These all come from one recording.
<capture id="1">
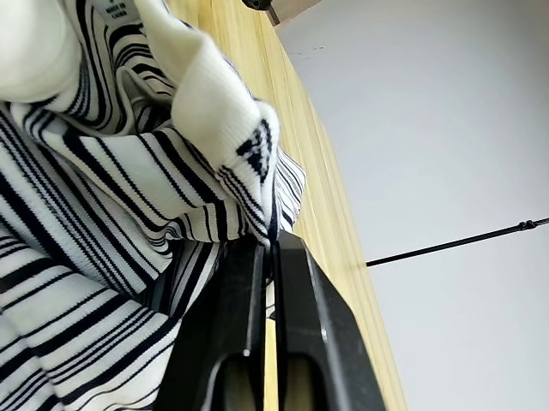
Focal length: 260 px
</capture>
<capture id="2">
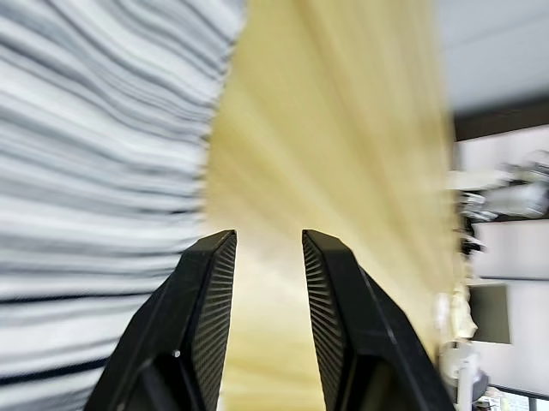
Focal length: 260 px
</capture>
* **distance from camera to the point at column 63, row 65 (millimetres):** 94
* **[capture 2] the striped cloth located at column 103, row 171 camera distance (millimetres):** 102
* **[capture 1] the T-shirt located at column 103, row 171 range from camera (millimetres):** 89
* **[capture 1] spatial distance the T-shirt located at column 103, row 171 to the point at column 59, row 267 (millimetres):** 34
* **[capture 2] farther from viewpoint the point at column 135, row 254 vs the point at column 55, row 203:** point at column 135, row 254
